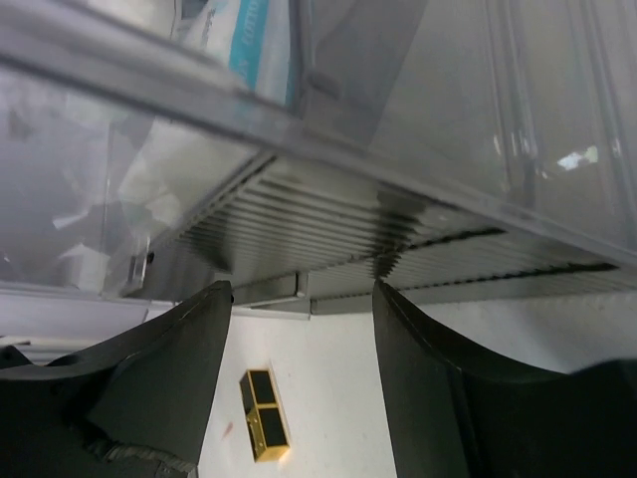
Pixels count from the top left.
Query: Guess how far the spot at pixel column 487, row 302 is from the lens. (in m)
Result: 0.191 m
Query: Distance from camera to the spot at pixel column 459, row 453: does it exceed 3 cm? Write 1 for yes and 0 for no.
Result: 1
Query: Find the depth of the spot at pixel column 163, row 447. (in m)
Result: 0.083 m
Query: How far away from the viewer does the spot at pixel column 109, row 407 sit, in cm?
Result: 6.2 cm
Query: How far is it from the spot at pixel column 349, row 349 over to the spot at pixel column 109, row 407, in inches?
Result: 8.9 in
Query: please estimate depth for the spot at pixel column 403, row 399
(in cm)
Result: 9.5 cm
